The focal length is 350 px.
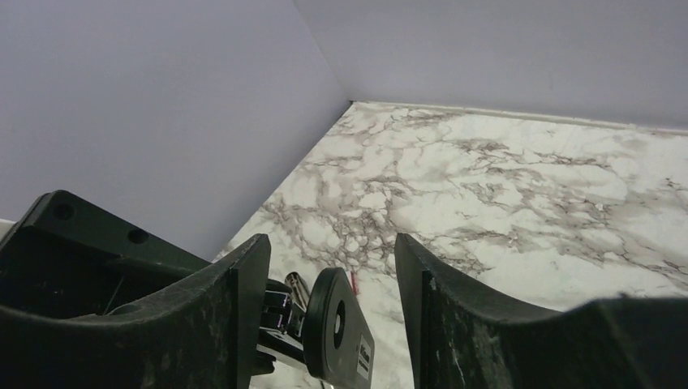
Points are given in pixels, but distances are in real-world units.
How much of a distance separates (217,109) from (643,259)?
0.733 meters

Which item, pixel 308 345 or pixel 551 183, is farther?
pixel 551 183

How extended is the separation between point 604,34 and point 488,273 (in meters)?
0.341

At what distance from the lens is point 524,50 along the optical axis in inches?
20.90

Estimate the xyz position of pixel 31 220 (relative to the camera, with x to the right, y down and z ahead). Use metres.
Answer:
(-0.141, 0.011, 0.155)

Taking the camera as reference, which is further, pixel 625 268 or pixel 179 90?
pixel 179 90

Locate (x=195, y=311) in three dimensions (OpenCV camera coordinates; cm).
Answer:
(-3.1, 2.4, 7.3)

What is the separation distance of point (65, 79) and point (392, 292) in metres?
0.608

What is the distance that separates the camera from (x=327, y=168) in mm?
777

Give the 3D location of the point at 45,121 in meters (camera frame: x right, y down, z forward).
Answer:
(-0.474, -0.118, 0.550)

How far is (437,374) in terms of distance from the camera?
0.076m

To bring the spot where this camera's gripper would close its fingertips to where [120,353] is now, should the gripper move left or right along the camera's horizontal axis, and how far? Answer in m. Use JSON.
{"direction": "left", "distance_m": 0.027}

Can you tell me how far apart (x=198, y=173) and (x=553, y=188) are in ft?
2.126

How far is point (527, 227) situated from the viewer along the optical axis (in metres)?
0.480

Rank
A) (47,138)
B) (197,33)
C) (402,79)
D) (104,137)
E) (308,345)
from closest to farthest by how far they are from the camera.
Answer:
(308,345)
(47,138)
(104,137)
(197,33)
(402,79)

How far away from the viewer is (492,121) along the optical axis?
64.1 centimetres

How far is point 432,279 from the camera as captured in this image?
92mm

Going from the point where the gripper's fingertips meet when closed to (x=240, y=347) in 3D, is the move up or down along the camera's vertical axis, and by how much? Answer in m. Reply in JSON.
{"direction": "down", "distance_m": 0.024}

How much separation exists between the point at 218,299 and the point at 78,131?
0.660 m

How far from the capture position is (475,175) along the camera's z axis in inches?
22.76

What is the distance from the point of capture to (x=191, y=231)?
2.467 feet

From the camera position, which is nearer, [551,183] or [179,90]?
[551,183]

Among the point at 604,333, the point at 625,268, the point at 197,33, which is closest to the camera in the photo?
the point at 604,333

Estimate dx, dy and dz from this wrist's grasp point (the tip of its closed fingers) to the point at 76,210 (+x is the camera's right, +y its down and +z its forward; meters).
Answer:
(-0.123, -0.012, 0.017)

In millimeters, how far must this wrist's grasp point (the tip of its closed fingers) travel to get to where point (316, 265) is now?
475

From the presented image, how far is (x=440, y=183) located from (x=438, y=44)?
249 mm

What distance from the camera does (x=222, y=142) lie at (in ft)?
2.464
